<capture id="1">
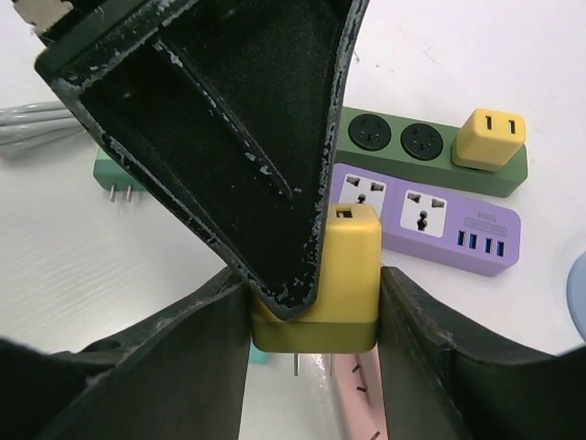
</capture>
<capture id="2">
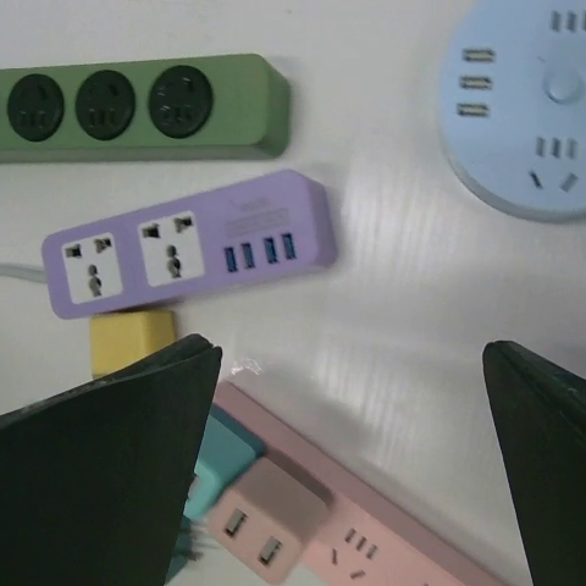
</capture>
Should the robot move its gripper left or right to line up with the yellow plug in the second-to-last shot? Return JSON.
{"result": "right"}
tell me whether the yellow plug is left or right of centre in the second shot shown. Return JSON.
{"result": "left"}
